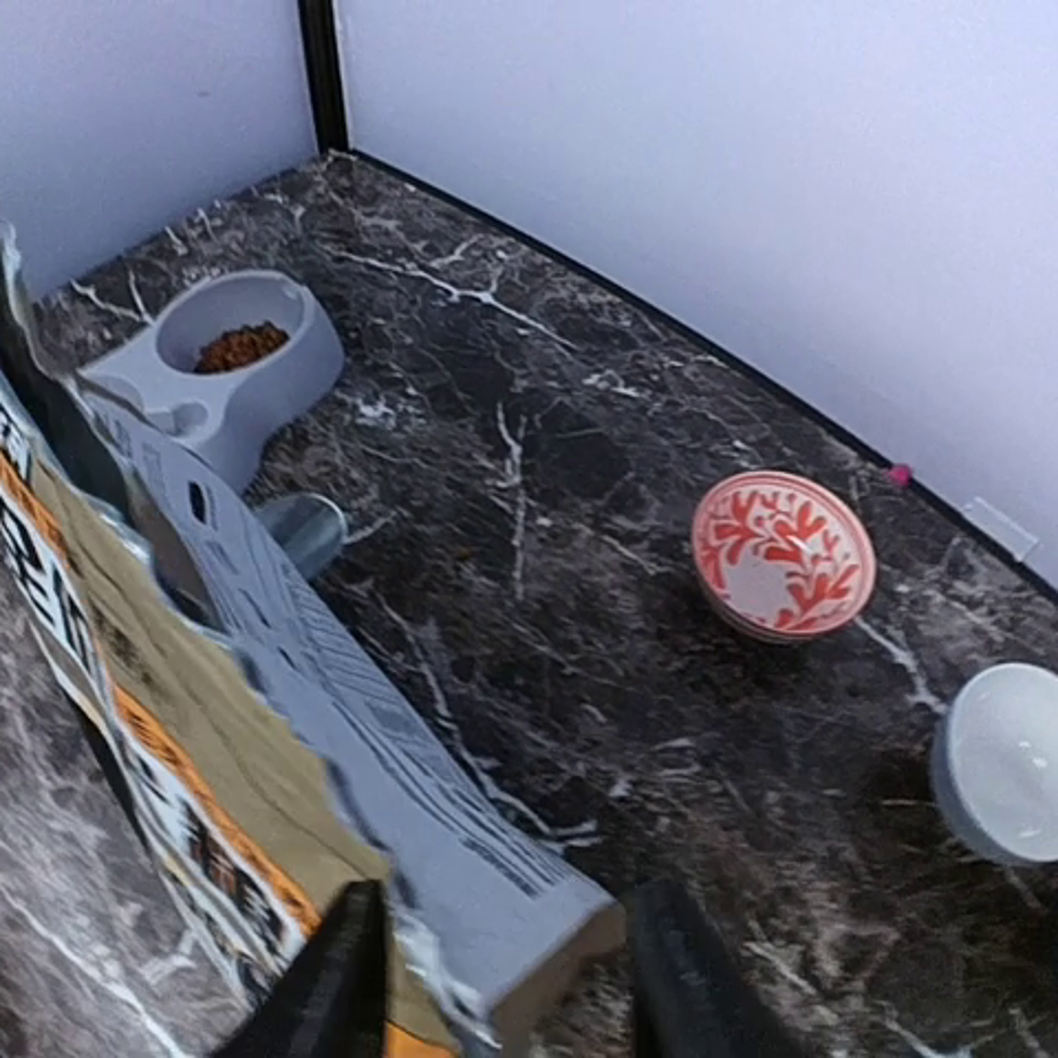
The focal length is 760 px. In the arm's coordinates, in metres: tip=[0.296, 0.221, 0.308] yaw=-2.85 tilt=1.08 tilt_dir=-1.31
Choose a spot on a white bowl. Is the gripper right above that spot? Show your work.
White bowl: at (1021, 754)
Where the gripper would land: (488, 985)
Offset right in the image: about 0.309 m
Offset up in the image: about 0.092 m
Image right, in the arm's axes = (cos(yaw), sin(yaw)) = (cos(-2.85), sin(-2.85)) = (-0.958, -0.287)
Image up, in the arm's axes = (-sin(yaw), cos(yaw)) = (0.287, -0.958)
Move = offset right * image right + offset up * image up = 0.309 * (-0.958, -0.287) + 0.092 * (0.287, -0.958) = (-0.270, -0.177) m
Goal = tip + move = (0.296, 0.221) + (-0.270, -0.177) = (0.026, 0.044) m
Length of the move = sqrt((-0.270)^2 + (-0.177)^2) = 0.323 m
Lined up (within 0.02 m)? 0.323 >= 0.02, so no
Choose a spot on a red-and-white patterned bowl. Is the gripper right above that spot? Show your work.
Red-and-white patterned bowl: at (785, 563)
Where the gripper would land: (488, 985)
Offset right in the image: about 0.188 m
Offset up in the image: about 0.243 m
Image right, in the arm's axes = (cos(yaw), sin(yaw)) = (cos(-2.85), sin(-2.85)) = (-0.958, -0.287)
Image up, in the arm's axes = (-sin(yaw), cos(yaw)) = (0.287, -0.958)
Move = offset right * image right + offset up * image up = 0.188 * (-0.958, -0.287) + 0.243 * (0.287, -0.958) = (-0.110, -0.287) m
Goal = tip + move = (0.296, 0.221) + (-0.110, -0.287) = (0.186, -0.066) m
Length of the move = sqrt((-0.110)^2 + (-0.287)^2) = 0.307 m
Lined up (within 0.02 m)? 0.307 >= 0.02, so no
